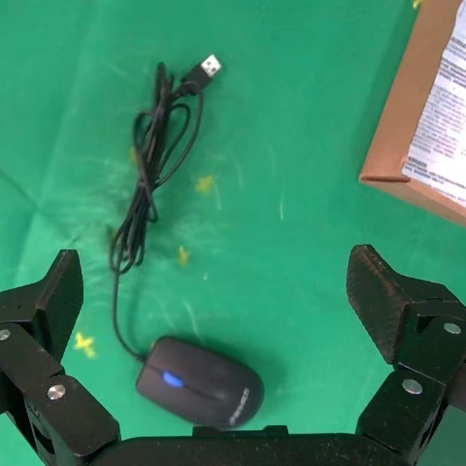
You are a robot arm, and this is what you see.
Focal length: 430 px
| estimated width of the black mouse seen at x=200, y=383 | 2.3 inches |
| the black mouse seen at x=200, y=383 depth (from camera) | 13.0 inches |
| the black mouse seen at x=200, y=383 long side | 4.0 inches |
